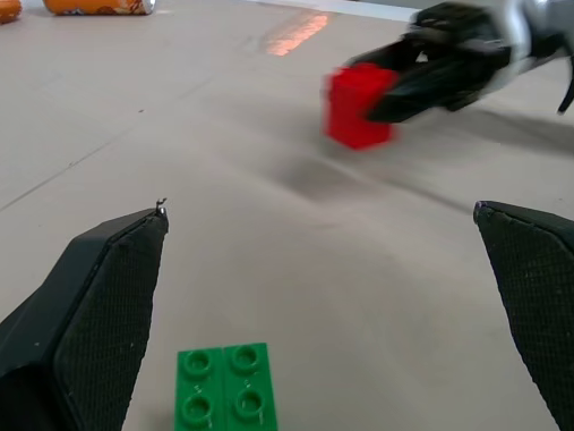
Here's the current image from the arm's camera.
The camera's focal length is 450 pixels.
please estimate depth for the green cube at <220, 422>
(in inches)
5.4 in

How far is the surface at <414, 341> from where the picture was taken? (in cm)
20.3 cm

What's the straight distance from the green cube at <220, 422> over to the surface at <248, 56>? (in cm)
44.2 cm

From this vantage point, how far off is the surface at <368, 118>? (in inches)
10.0 in

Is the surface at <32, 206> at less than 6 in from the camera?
no

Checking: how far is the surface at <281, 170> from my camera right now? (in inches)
12.3 in

